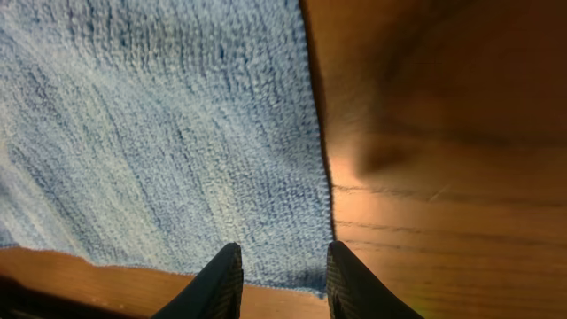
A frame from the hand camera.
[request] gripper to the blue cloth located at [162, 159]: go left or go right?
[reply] left
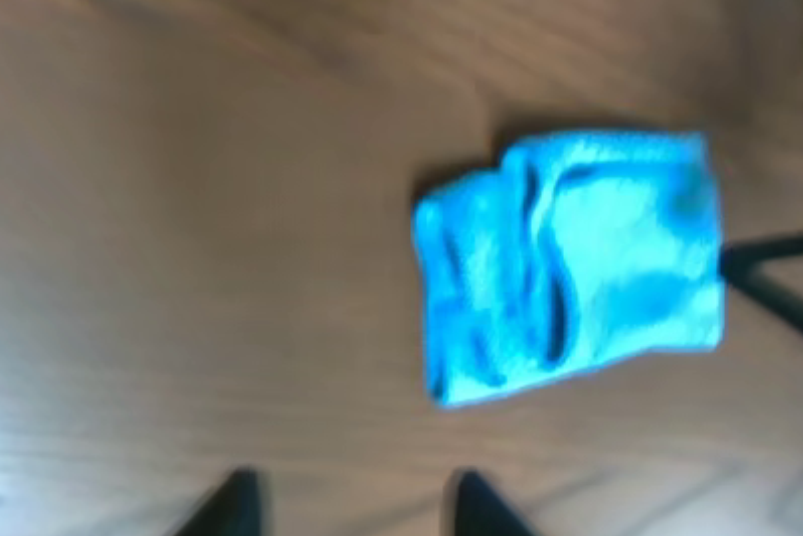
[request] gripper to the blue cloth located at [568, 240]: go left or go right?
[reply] right
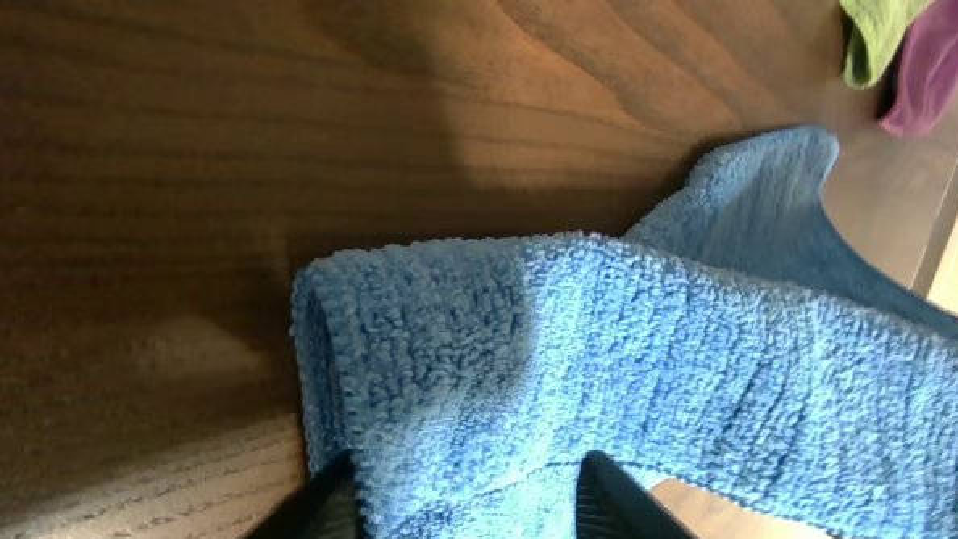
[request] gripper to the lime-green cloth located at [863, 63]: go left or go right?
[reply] right
